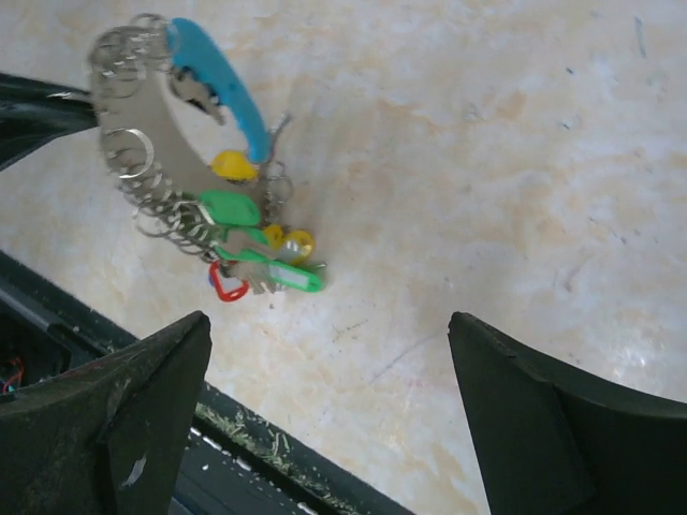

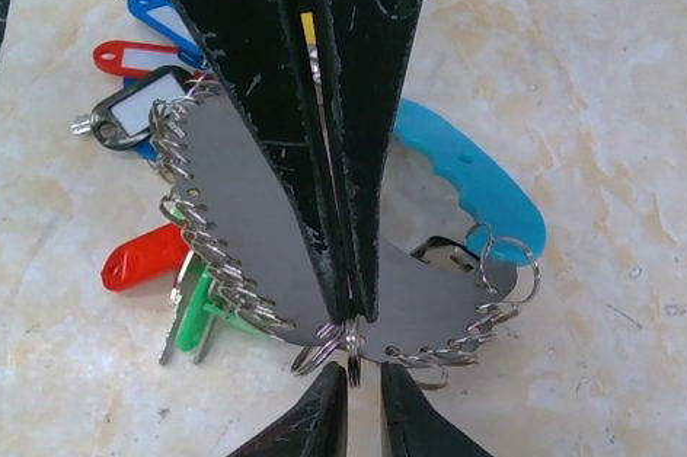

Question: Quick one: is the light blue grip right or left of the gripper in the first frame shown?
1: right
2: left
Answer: 2: left

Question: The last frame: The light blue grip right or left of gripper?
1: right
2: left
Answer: 1: right

